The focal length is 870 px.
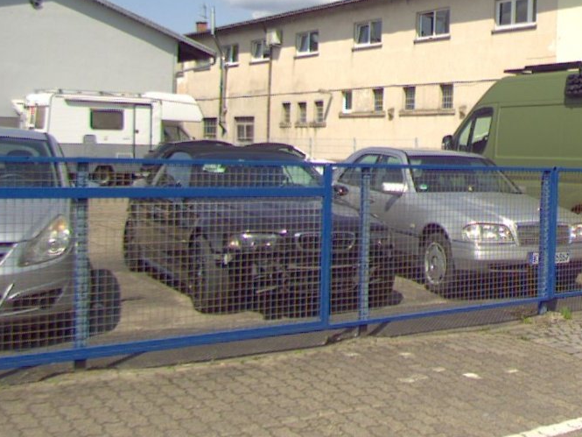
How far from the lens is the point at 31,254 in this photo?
6.27 m

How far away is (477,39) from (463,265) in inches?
865

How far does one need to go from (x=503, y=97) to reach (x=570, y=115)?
1338 mm

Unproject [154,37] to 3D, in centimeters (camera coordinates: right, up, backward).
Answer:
(-525, 692, -3564)

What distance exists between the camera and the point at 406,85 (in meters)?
32.1

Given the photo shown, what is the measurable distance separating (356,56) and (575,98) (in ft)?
81.5

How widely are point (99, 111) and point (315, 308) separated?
20.9 metres

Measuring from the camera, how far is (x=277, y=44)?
40.2 meters

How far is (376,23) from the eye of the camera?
3801 cm

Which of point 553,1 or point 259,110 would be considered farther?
point 259,110

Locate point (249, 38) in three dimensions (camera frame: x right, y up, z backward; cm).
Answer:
(-190, 845, -4289)

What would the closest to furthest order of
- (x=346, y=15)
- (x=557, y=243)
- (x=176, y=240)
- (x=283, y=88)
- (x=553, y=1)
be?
(x=176, y=240) → (x=557, y=243) → (x=553, y=1) → (x=346, y=15) → (x=283, y=88)

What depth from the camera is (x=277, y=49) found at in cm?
4040

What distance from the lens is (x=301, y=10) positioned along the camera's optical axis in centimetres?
3714

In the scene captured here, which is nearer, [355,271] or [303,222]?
[303,222]

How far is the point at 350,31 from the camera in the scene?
115 ft

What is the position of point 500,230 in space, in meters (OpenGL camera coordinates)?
(2.03, -0.12, -8.28)

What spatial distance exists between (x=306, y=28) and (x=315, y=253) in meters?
33.1

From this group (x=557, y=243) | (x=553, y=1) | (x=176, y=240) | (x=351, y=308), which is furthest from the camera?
(x=553, y=1)

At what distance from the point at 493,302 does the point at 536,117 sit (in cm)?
408

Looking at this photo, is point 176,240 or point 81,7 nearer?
point 176,240

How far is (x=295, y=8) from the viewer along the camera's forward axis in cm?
3760

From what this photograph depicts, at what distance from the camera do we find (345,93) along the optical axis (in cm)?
3593
